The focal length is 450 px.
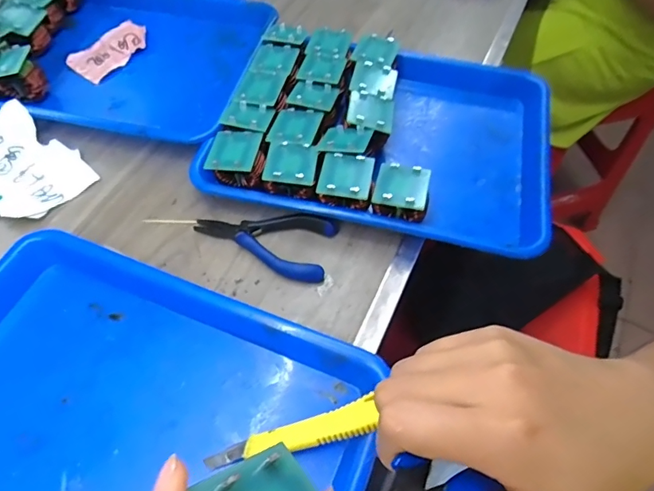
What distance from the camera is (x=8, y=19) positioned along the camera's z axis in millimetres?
530

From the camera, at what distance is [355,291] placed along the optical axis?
39.5 cm

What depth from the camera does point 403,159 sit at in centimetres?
48.0

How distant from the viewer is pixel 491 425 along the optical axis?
152 millimetres

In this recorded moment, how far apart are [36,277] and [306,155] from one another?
248 millimetres

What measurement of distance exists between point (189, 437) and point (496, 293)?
50.4 cm

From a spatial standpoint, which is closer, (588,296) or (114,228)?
(114,228)

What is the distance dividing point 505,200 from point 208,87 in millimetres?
358

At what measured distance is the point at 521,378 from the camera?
0.537ft

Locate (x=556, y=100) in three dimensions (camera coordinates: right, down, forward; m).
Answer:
(0.524, -0.331, 1.039)

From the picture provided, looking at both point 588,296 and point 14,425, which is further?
point 588,296

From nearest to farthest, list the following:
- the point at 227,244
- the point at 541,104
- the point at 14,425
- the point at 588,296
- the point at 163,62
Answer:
the point at 14,425, the point at 227,244, the point at 541,104, the point at 163,62, the point at 588,296

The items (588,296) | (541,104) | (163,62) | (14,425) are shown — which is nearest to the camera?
(14,425)

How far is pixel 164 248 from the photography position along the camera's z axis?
41.5 cm

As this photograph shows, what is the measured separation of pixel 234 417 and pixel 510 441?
234mm

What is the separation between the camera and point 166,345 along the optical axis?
362 mm

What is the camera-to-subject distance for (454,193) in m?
0.457

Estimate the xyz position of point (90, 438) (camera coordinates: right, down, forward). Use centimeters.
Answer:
(-17.2, 14.0, 33.0)

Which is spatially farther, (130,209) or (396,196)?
(130,209)

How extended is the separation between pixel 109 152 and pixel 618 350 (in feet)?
4.128

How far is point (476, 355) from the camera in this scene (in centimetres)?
18.2

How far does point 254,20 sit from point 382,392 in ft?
1.763

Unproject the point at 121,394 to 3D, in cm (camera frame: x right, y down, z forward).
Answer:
(-15.7, 11.4, 34.7)
